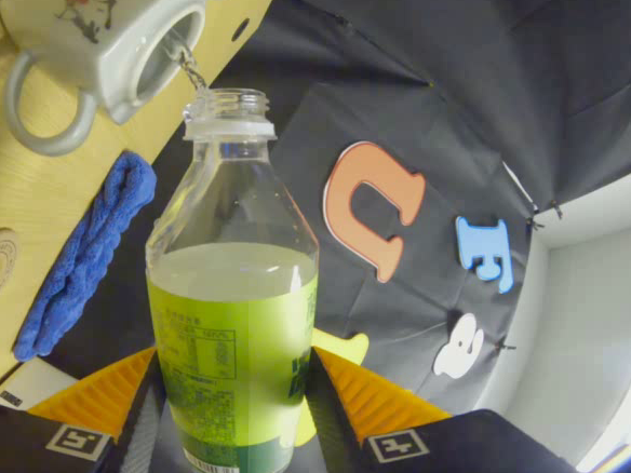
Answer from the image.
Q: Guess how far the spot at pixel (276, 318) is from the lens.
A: 10.7 centimeters.
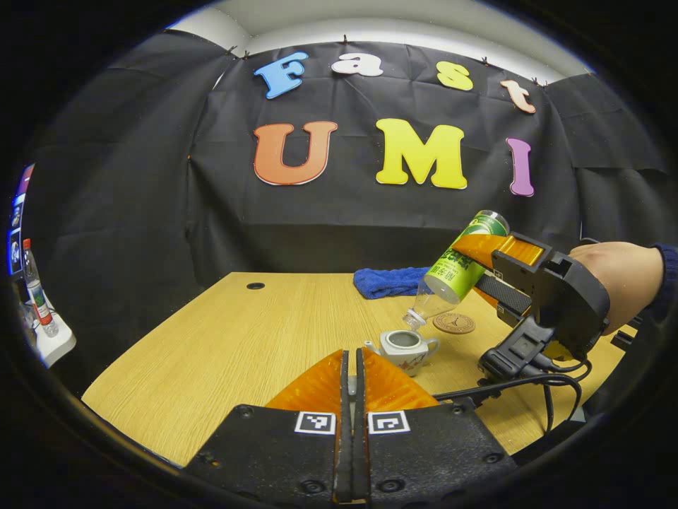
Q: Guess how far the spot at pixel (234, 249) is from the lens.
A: 75.5 centimeters.
